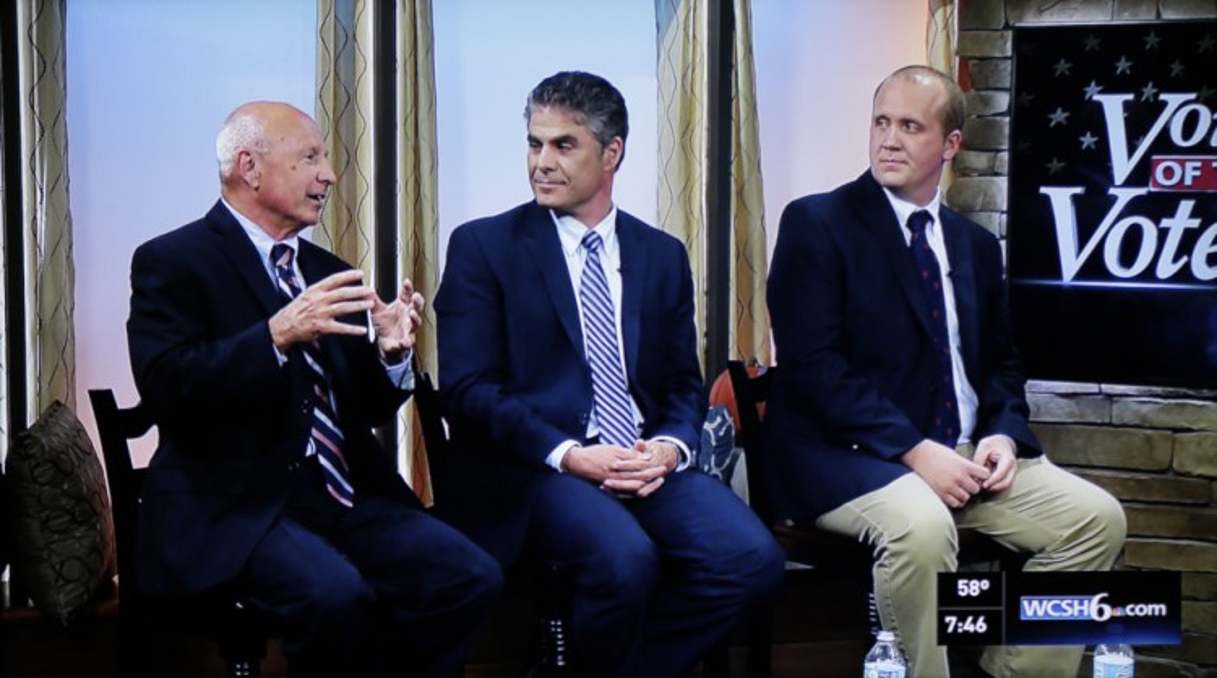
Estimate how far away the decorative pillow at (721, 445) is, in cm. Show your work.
Opposite edges: (726, 407), (715, 478)
True span ≈ 18.1 cm
Apparent span = √((726 − 715)² + (478 − 407)²) = 72 px
Focal length ≈ 3110 px
Distance = focal length × true span / apparent span = 3110 × 18.1 / 72 = 781.8 cm
